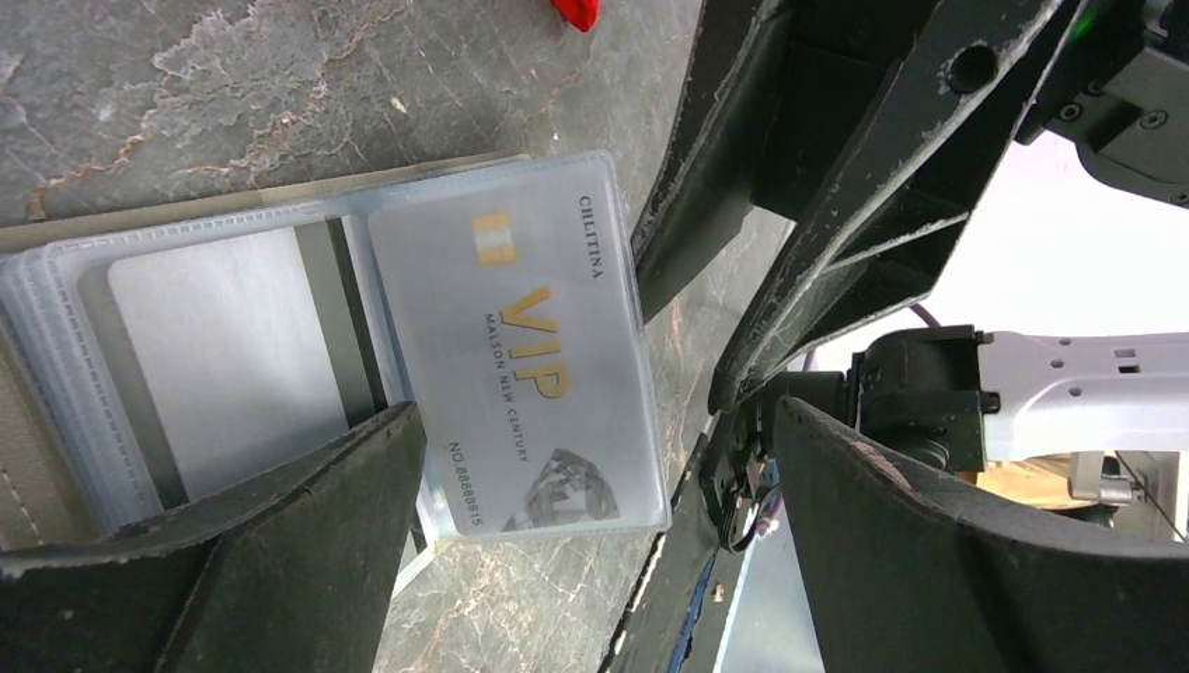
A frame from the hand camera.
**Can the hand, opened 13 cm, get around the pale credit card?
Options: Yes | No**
Yes

